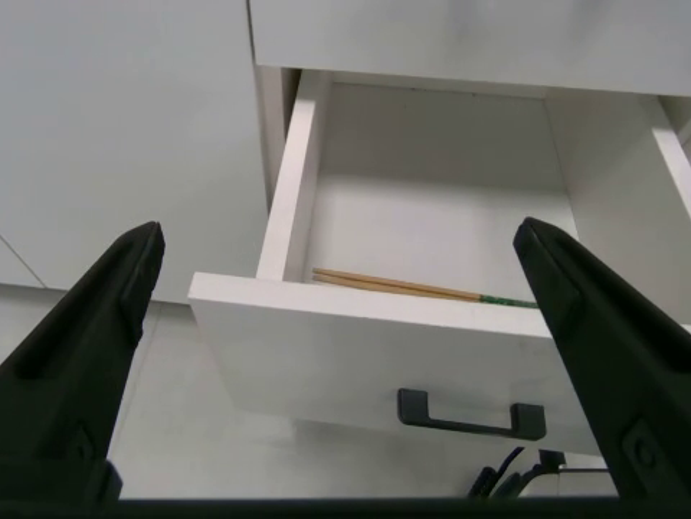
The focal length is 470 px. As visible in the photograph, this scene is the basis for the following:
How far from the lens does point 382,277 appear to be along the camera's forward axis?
52.0 centimetres

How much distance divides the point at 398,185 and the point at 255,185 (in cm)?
22.1

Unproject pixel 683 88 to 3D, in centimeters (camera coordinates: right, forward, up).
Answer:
(24.8, 36.1, 12.6)

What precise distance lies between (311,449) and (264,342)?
472 mm

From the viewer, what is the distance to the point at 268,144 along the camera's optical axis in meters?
0.414

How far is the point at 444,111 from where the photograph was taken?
675 millimetres

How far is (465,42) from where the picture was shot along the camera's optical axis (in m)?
0.335

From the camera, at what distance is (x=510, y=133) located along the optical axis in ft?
2.161

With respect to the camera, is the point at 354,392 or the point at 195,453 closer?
the point at 354,392

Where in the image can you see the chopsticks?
[419,289]

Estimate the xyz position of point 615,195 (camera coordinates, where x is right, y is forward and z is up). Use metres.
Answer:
(0.268, 0.484, 0.064)

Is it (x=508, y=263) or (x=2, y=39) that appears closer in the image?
(x=2, y=39)

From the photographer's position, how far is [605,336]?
10.4 cm

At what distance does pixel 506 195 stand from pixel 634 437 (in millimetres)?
535

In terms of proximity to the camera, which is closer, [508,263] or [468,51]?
[468,51]

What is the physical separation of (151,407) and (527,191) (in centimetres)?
67.8

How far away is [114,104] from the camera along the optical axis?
370mm

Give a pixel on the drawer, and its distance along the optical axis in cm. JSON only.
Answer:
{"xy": [326, 346], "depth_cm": 34.4}

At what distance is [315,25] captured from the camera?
32.4 cm
